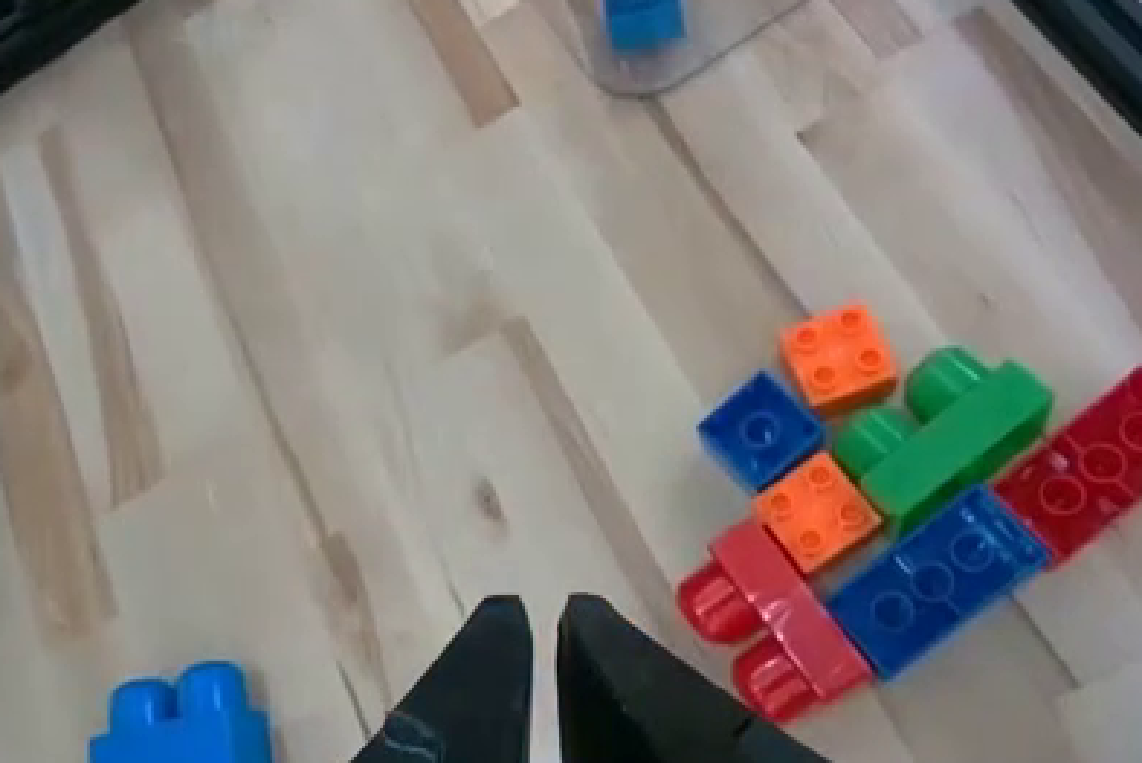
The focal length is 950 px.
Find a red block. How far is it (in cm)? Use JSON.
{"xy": [1140, 433], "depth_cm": 29.8}
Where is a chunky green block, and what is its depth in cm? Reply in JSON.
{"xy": [984, 407], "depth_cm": 30.2}
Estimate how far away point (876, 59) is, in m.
0.383
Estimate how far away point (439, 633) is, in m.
0.372
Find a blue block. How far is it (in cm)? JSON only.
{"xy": [972, 552], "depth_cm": 30.2}
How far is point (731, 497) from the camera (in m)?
0.352
